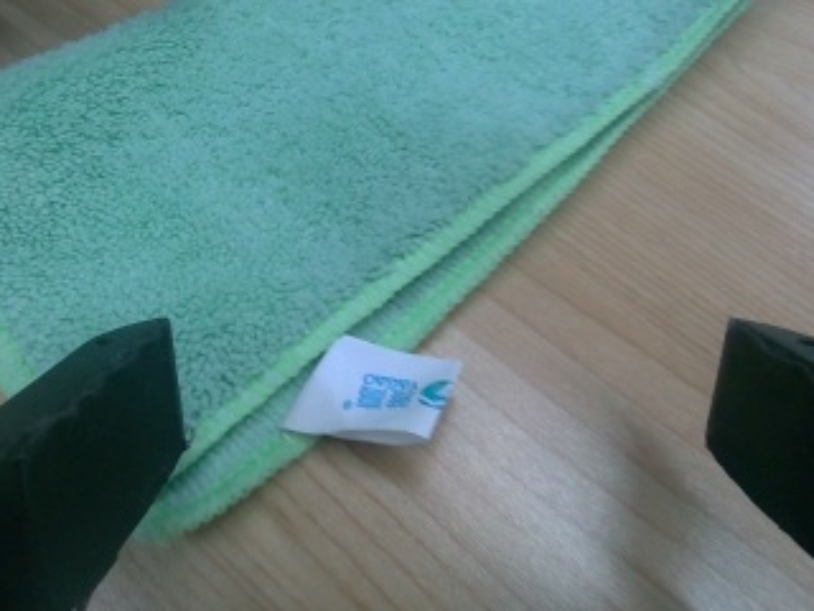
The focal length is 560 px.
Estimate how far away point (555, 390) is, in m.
0.116
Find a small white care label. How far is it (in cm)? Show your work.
Pixel: (372, 398)
Edges: (361, 439), (383, 347)
Size in pixels = √((383 − 361)² + (439 − 347)²) = 95 px
True size ≈ 1.9 cm
Depth = focal length × true size ÷ size in pixels = 560 × 1.9 ÷ 95 = 11.2 cm
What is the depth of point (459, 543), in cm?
10.2
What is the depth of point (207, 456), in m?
0.107
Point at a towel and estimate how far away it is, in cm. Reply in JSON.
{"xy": [265, 171], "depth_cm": 13.7}
